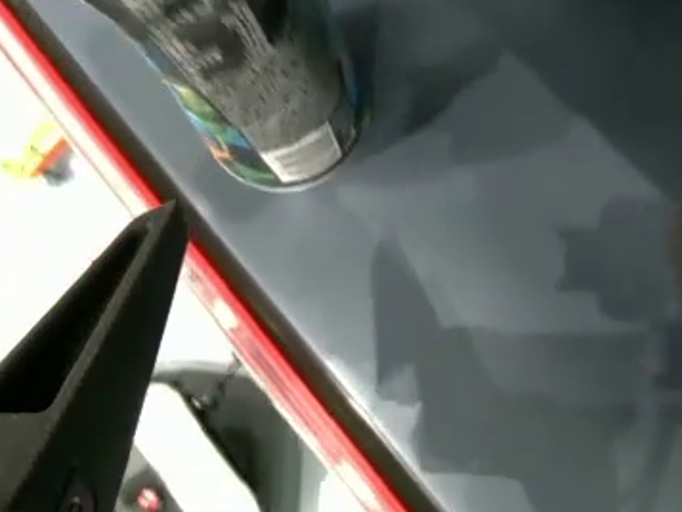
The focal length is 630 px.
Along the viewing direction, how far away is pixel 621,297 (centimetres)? 23.0
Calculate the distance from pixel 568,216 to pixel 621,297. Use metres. 0.037
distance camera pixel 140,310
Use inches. 4.1
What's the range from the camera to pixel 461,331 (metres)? 0.236
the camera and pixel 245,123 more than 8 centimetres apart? yes
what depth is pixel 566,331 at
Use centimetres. 23.0
